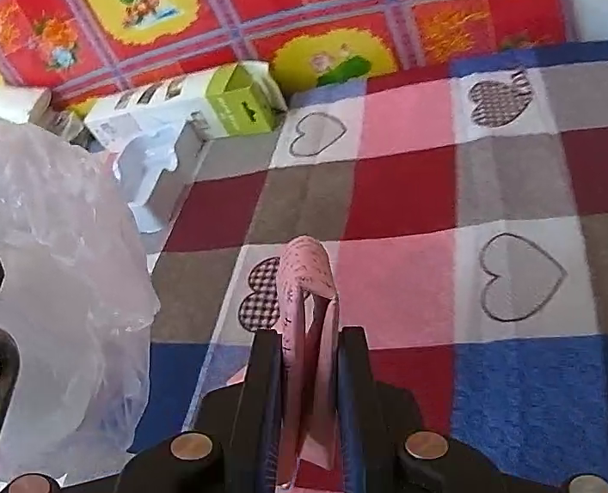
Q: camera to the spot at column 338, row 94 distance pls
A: 44.4 cm from the camera.
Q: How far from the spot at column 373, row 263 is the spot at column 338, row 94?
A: About 19.5 cm.
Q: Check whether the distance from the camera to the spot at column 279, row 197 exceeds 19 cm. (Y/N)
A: Y
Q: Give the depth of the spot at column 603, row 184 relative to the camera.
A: About 27.8 cm from the camera.
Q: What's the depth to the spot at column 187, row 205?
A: Looks like 41.7 cm.
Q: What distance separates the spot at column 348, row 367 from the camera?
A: Close to 10.3 cm.
